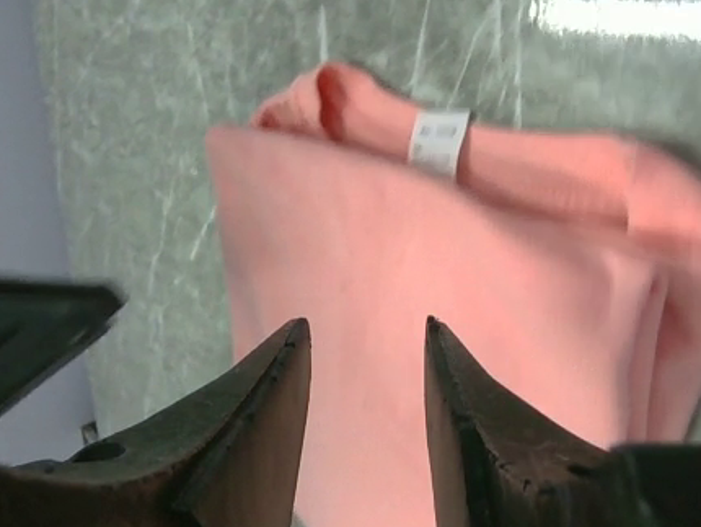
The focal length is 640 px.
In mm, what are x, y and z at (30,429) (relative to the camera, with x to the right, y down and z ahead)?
(-401, 208, 825)

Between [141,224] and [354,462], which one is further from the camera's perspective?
[141,224]

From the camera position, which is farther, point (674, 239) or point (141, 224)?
point (141, 224)

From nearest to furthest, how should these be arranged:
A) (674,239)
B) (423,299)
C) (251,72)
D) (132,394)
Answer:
1. (674,239)
2. (423,299)
3. (251,72)
4. (132,394)

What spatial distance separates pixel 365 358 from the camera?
270 mm

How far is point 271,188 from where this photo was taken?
0.939 feet

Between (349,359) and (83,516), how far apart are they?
233mm

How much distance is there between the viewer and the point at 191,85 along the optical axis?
1.293 feet

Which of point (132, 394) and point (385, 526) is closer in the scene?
point (385, 526)

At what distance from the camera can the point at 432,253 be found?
228mm

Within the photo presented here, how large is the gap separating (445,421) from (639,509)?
65 millimetres

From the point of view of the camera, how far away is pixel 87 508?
0.047 meters

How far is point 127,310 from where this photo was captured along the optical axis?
60.1 centimetres

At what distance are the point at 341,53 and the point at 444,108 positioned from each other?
0.064 meters

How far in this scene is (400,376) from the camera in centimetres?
25.6

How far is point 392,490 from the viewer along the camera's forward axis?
27.6 centimetres

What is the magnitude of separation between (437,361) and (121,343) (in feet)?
1.897

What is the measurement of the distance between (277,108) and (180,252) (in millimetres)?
198

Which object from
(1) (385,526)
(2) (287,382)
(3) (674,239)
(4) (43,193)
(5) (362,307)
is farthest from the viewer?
(4) (43,193)

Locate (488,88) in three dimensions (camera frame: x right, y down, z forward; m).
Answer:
(0.048, -0.061, 0.222)

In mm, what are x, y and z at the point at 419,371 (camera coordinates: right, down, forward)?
(27, 41, 246)

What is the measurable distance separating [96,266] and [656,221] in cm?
57.6

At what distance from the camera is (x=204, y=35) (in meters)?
0.368
